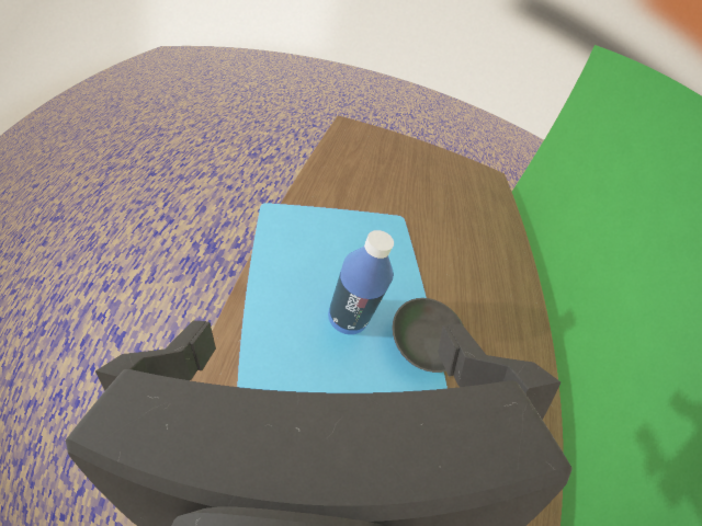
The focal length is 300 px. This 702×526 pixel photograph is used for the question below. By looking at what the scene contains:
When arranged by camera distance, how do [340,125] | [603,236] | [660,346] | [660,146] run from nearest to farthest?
[660,346] < [660,146] < [603,236] < [340,125]

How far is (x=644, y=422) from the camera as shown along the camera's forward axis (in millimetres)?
267

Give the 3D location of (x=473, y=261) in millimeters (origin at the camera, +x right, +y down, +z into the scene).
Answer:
(264, -4, 608)

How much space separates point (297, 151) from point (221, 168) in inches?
21.47

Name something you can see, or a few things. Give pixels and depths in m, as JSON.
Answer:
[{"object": "bottle", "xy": [362, 284], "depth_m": 0.345}, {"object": "bowl", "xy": [422, 331], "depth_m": 0.466}]

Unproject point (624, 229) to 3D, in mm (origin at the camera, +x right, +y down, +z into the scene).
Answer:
(574, -70, 438)

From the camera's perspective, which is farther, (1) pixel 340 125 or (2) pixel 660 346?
(1) pixel 340 125

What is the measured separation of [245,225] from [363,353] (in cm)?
118.6

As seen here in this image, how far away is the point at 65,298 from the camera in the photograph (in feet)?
3.026

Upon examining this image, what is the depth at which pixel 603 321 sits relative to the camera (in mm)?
449

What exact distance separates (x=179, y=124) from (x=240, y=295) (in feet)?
7.378

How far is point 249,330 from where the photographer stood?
1.343ft

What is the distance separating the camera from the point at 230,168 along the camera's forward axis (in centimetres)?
169.2

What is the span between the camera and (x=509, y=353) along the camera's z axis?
1.569 feet

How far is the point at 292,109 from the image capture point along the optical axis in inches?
94.20

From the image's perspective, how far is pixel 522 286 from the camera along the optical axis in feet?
1.956

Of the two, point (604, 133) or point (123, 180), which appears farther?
point (123, 180)

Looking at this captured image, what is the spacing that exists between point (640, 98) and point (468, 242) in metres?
0.586
